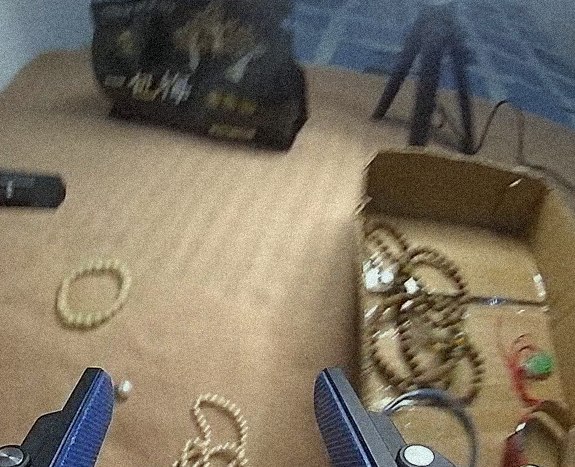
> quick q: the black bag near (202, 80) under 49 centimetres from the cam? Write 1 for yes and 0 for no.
1
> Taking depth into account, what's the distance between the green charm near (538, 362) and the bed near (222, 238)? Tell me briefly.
Somewhere around 25.1 centimetres.
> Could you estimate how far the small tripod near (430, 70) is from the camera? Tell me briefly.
About 32.0 centimetres.
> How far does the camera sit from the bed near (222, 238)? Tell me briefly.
Depth: 31.2 centimetres.
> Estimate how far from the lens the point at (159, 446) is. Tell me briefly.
Somewhere near 20.2 centimetres.
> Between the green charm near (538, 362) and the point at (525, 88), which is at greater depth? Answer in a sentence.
My answer is the point at (525, 88).
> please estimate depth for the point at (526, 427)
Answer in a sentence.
The point at (526, 427) sits about 20.6 centimetres away.
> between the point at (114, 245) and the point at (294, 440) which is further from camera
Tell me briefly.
The point at (114, 245), by depth.
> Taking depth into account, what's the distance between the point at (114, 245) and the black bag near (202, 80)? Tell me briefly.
About 18.0 centimetres apart.
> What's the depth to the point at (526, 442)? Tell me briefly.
Looks like 20.0 centimetres.
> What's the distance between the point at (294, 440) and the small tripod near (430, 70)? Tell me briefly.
Around 29.9 centimetres, point to point.
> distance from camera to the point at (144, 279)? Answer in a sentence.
The point at (144, 279) sits about 28.2 centimetres away.
